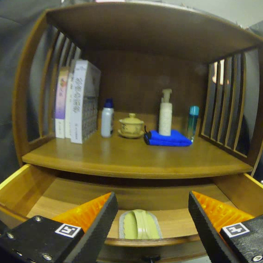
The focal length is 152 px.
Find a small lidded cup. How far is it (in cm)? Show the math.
Pixel: (131, 126)
Opposite edges: (119, 125), (143, 126)
Apparent size = √((143 - 119)² + (126 - 125)²) = 24 px
Real size ≈ 7.6 cm
Distance = focal length × real size / apparent size = 152 × 7.6 / 24 = 48.1 cm
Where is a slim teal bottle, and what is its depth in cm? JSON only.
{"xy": [193, 121], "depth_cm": 52.3}
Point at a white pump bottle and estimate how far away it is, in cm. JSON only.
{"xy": [166, 112], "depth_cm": 51.0}
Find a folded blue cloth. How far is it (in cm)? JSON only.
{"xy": [167, 139], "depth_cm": 44.5}
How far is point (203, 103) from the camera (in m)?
0.608
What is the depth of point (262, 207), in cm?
21.0
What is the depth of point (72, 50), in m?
0.385
